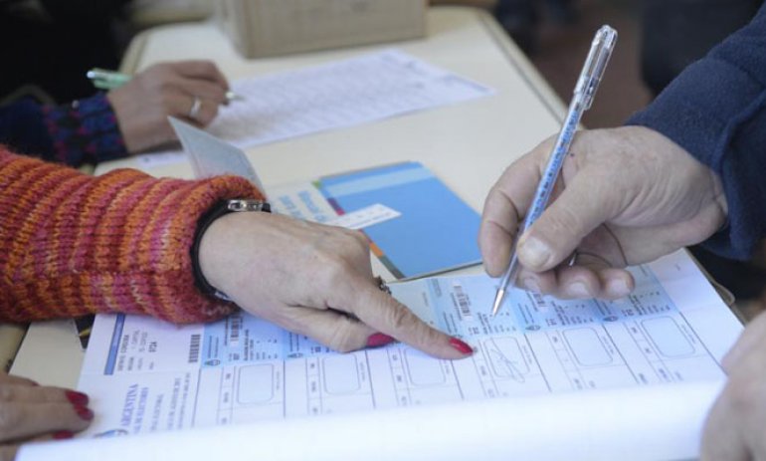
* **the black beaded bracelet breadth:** 4.9 cm
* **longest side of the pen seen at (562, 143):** 15.2 cm
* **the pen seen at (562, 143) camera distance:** 61.9 cm
